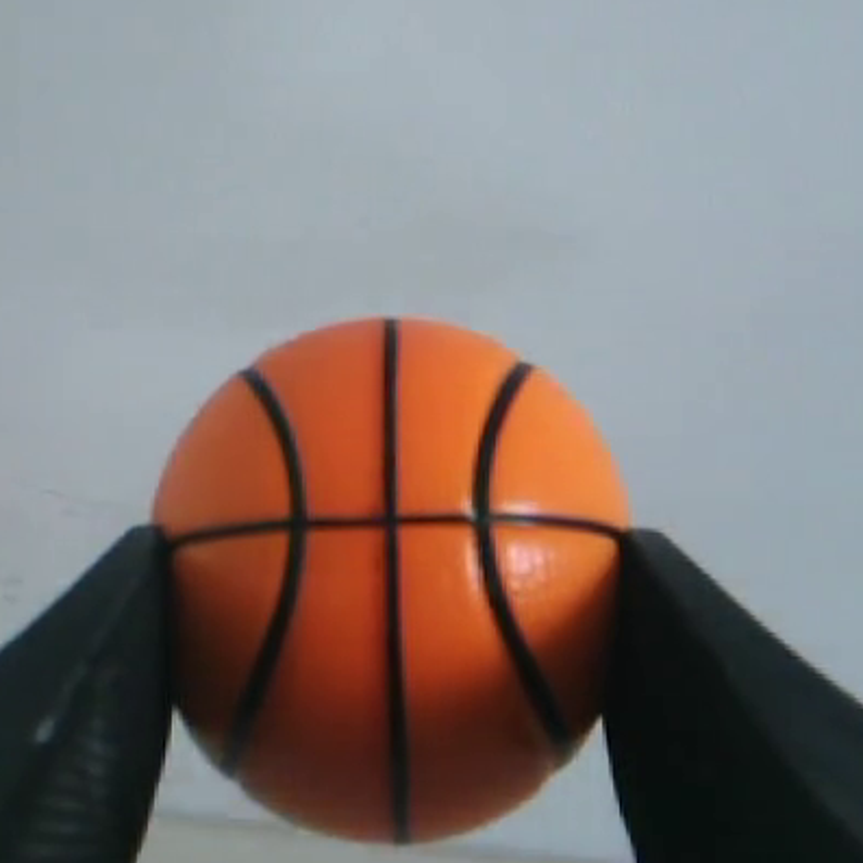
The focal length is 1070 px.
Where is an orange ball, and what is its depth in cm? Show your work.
Position in the image: (394, 511)
Opposite edges: (340, 836), (422, 321)
Size in pixels = √((422 − 340)² + (836 − 321)²) = 521 px
Real size ≈ 5.4 cm
Distance from the camera = focal length × real size ÷ size in pixels = 1070 × 5.4 ÷ 521 = 11.1 cm
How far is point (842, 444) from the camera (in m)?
0.261
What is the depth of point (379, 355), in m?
0.114
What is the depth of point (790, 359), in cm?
25.2
